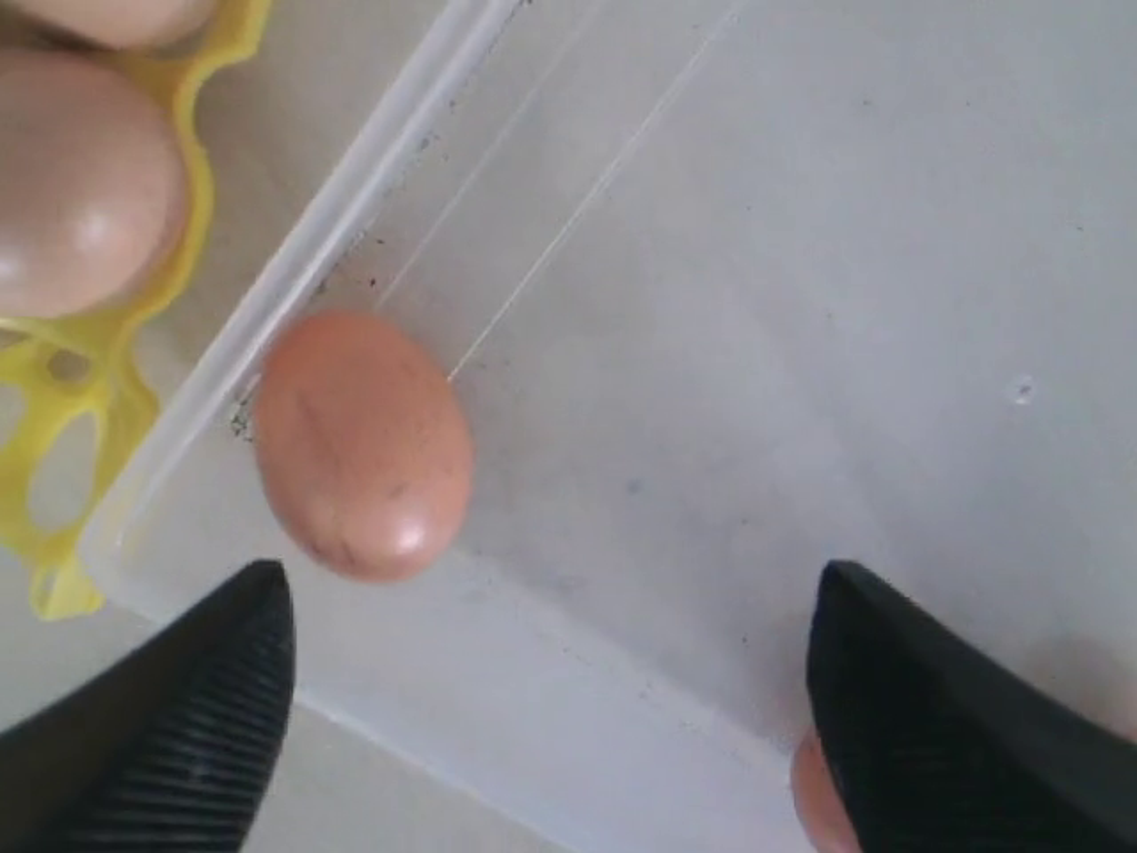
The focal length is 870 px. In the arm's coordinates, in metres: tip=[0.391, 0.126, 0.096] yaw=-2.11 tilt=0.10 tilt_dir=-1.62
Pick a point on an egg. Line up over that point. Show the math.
Egg: pixel (80, 203)
Going straight down, the gripper lands at: (522, 394)
Gap right in the picture ≈ -0.071 m
Gap up in the picture ≈ 0.051 m
Picture right, in the arm's axes = (cos(yaw), sin(yaw)) = (cos(-2.11), sin(-2.11)) = (-0.513, -0.858)
Picture up, in the arm's axes = (-sin(yaw), cos(yaw)) = (0.858, -0.513)
Move = gap right * picture right + gap up * picture up = -0.071 * (-0.513, -0.858) + 0.051 * (0.858, -0.513) = (0.080, 0.035) m
New position = tip + move = (0.391, 0.126) + (0.080, 0.035) = (0.471, 0.161) m
Length of the move = sqrt(0.080^2 + 0.035^2) = 0.087 m
Lined up before moving (within 0.02 m)? 0.087 >= 0.02, so no
